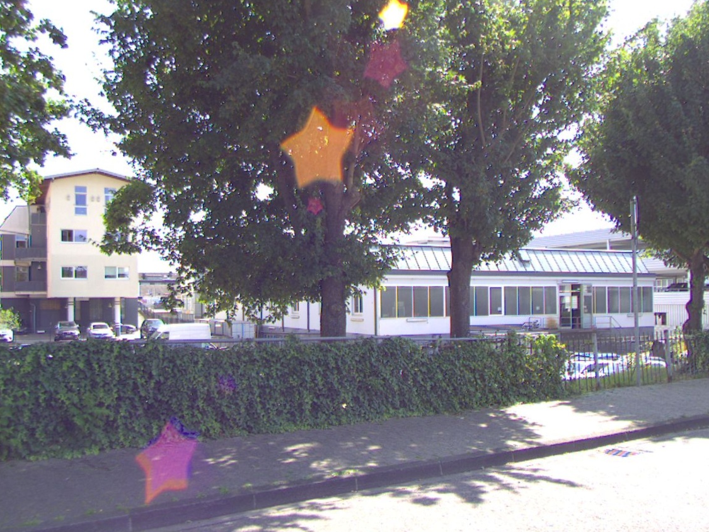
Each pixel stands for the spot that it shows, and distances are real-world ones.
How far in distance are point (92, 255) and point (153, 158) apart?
49.8 m

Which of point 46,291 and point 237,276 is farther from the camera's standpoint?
point 46,291

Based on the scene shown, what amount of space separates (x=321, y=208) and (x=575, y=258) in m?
45.0

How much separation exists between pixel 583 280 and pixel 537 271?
477cm

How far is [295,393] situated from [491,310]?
38883 millimetres

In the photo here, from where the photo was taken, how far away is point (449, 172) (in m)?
9.99

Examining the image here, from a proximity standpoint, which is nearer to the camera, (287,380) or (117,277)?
(287,380)

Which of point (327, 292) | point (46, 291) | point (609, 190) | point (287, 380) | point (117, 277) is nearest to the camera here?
point (287, 380)

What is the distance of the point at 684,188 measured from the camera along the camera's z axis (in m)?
13.3

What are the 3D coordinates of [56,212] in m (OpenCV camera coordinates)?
(-27.75, -4.91, 54.98)

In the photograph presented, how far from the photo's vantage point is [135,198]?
10.5 meters

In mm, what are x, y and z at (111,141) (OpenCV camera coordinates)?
(-3756, -1858, 9251)

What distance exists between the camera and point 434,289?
42.4 metres

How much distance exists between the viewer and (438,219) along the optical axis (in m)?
12.0

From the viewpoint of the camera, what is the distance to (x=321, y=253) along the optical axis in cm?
844

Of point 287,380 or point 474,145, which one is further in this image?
point 474,145

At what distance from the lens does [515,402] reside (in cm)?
884

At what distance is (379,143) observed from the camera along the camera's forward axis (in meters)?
8.67

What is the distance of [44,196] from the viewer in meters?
59.2

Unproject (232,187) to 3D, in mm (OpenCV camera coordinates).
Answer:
(-2079, -1278, 10378)

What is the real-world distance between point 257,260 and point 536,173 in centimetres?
562

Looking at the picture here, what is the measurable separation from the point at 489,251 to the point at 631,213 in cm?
292

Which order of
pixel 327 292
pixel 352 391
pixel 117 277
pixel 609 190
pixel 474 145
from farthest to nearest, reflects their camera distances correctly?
pixel 117 277, pixel 609 190, pixel 474 145, pixel 327 292, pixel 352 391
